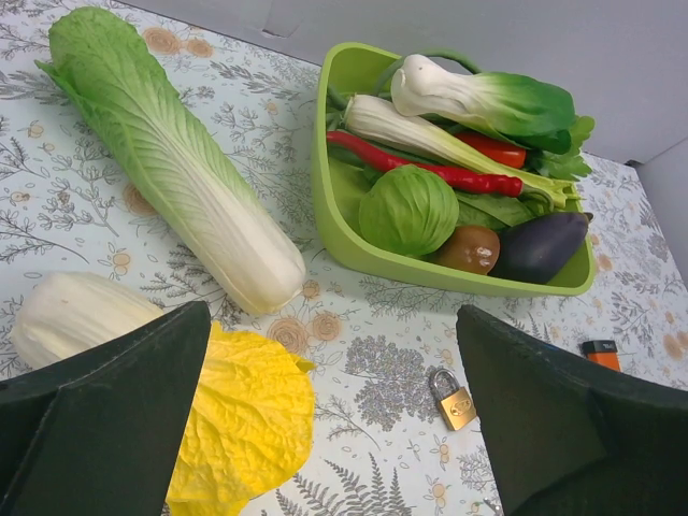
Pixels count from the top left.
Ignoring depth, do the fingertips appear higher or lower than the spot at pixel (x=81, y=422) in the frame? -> Higher
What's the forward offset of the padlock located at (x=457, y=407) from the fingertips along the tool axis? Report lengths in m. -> ~0.074 m
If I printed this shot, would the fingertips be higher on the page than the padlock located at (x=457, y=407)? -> Yes
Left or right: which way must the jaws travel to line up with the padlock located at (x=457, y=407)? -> Right
